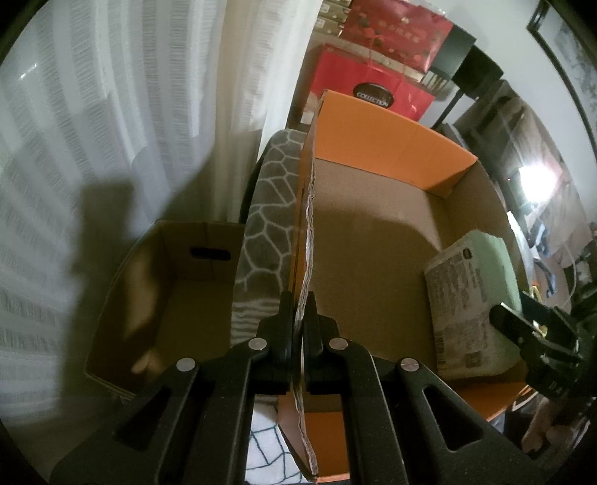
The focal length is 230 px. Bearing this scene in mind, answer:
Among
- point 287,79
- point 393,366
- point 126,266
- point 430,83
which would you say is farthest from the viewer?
point 430,83

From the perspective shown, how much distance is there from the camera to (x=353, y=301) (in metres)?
0.197

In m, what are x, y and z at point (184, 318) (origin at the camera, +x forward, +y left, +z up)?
(0.399, 0.222, -0.154)

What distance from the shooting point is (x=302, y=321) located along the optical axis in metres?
0.096

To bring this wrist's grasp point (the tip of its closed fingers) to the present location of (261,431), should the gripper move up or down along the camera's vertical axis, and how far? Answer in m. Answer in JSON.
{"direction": "down", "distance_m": 0.113}

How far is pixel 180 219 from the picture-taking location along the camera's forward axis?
352mm

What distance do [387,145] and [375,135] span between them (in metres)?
0.021

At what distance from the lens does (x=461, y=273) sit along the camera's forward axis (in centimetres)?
17.1

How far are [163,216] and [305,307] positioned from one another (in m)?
0.358

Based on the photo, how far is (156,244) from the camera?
34.7 centimetres

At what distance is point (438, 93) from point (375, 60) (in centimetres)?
61.3

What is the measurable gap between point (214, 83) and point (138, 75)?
0.302 feet

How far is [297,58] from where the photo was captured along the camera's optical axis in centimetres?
31.7

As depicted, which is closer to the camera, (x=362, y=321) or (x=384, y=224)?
(x=362, y=321)

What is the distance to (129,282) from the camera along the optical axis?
279 mm

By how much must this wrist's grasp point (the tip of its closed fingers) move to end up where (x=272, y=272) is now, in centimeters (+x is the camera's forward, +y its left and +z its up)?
(6.4, 2.1, 0.8)

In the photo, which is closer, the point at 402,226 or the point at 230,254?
the point at 402,226

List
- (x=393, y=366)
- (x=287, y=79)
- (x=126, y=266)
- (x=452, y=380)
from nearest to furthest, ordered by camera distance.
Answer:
(x=393, y=366) < (x=452, y=380) < (x=126, y=266) < (x=287, y=79)

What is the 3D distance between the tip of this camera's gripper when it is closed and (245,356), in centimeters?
6.2

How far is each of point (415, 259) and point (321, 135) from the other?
0.576ft

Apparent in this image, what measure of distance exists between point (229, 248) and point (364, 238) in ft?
0.819

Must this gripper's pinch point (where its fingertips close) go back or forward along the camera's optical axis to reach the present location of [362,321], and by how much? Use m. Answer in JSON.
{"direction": "forward", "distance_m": 0.060}

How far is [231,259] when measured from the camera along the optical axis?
0.411 metres

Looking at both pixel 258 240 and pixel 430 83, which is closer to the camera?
pixel 258 240

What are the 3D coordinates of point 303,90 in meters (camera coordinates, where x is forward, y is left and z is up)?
(0.507, -0.016, 0.392)

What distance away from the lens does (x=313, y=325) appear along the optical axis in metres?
0.087

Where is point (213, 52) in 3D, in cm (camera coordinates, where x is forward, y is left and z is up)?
(16.9, 8.7, 19.7)
